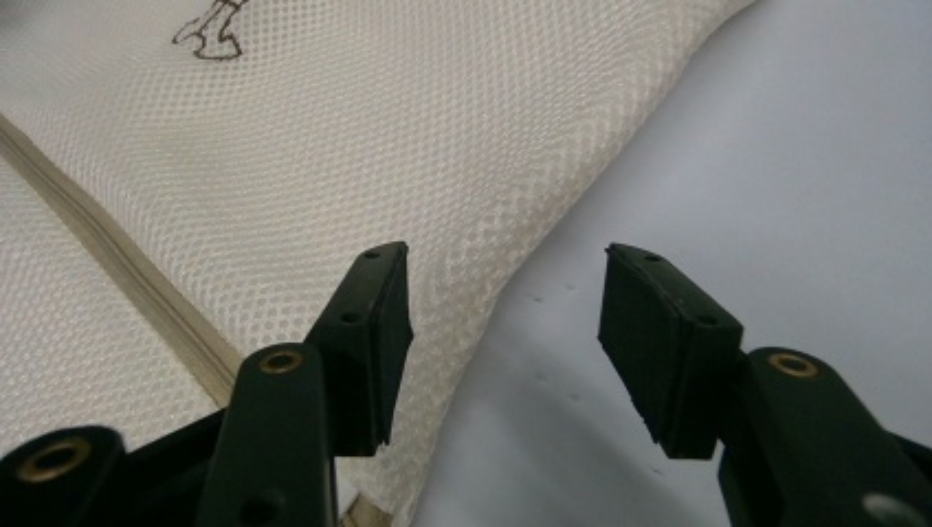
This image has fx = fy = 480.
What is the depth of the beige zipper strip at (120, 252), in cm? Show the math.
True size ≈ 1.5 cm
Edge pixels: (103, 267), (134, 241)
Apparent size = sqrt((134 - 103)^2 + (267 - 241)^2) = 40 px
Depth = focal length * true size / apparent size = 480 * 1.5 / 40 = 18.0 cm
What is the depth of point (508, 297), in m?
0.14
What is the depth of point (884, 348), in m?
0.12
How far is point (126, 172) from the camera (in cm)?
18.9
